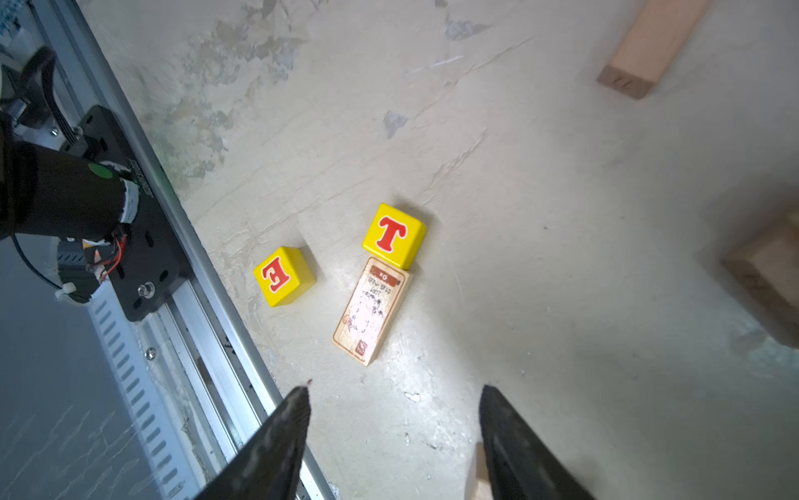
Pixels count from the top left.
> Gust hitting the metal rail seen at column 207, row 277 on its outward-facing side: would it move right or left in the photo?
right
> To crop this photo so the metal rail seen at column 207, row 277 is cut out but the printed bar seen at column 371, row 309 stays in, which side should be trimmed: right or left?
left
